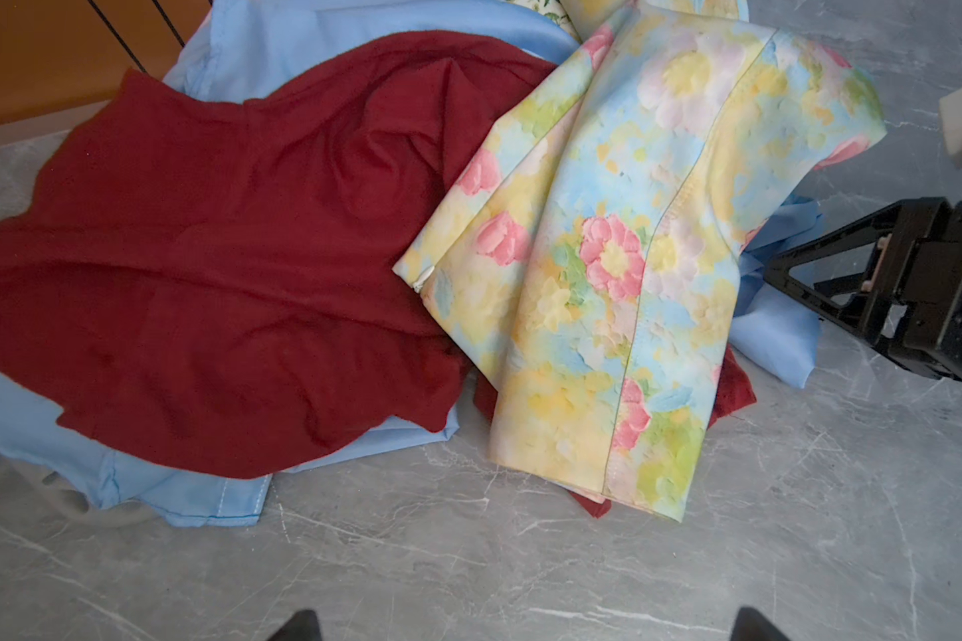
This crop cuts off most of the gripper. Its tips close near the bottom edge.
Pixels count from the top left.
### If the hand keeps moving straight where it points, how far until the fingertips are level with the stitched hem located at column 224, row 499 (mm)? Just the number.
139

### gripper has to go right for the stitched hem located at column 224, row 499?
no

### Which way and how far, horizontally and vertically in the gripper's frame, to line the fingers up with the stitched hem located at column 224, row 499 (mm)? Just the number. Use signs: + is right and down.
[-171, 83]

